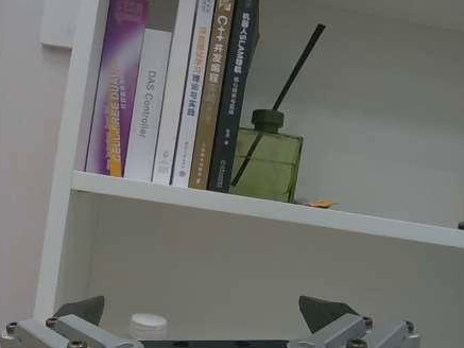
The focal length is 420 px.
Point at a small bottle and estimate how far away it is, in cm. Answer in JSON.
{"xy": [268, 154], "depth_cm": 52.5}
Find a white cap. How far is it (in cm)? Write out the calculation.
Pixel: (148, 327)
Edge pixels: (130, 326), (167, 326)
Size in pixels = 167 - 130 = 37 px
True size: about 3.8 cm
Distance from the camera = focal length * true size / size in pixels = 420 * 3.8 / 37 = 43.1 cm
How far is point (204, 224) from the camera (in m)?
0.653
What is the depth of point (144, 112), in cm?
46.0
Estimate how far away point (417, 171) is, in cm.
66.8
